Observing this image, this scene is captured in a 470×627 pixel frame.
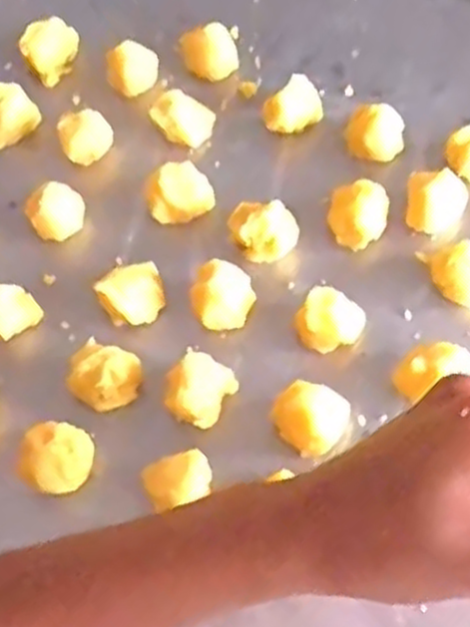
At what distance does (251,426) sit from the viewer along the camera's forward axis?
401 mm

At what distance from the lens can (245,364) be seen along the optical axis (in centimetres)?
40.6

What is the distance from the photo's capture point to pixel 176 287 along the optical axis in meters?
0.447

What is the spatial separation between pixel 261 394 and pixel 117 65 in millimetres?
234

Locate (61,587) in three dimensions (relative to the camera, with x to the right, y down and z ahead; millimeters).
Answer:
(-63, 100, 286)

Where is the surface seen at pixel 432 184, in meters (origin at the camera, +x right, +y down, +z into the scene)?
(0.108, -0.070, 0.432)

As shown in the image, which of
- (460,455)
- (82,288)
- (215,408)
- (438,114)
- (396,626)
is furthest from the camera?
(438,114)

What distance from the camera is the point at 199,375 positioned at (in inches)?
14.80

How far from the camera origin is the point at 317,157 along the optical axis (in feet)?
1.572

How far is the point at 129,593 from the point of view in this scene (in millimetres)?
284

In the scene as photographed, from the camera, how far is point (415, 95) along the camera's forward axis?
0.496 metres

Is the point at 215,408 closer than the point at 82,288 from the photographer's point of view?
Yes

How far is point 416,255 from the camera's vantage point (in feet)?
1.413

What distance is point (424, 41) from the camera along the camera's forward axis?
512 millimetres

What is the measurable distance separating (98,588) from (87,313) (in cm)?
17.7

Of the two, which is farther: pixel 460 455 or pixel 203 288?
pixel 203 288

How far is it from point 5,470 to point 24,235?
13.6 centimetres

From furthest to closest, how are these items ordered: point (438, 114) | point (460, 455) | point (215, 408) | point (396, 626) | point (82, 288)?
point (438, 114) > point (82, 288) > point (215, 408) > point (396, 626) > point (460, 455)

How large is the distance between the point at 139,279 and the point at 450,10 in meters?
0.284

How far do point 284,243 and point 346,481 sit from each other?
0.636ft

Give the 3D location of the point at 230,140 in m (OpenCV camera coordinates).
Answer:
(-0.002, -0.104, 0.486)

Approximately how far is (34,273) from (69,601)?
20.7 centimetres

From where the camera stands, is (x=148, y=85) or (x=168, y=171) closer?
(x=168, y=171)
